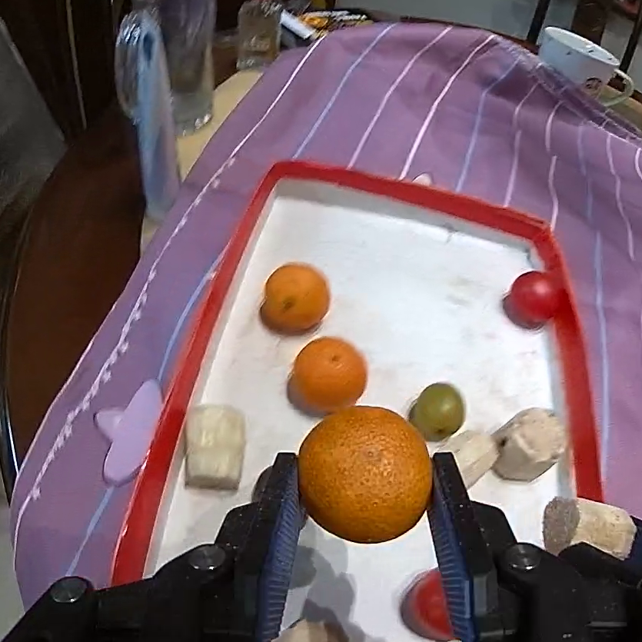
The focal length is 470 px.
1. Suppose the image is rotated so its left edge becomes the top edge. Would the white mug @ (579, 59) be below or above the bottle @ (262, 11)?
below
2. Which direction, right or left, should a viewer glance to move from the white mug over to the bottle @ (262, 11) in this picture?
left
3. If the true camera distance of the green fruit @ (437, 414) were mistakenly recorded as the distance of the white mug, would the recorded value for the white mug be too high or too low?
too low
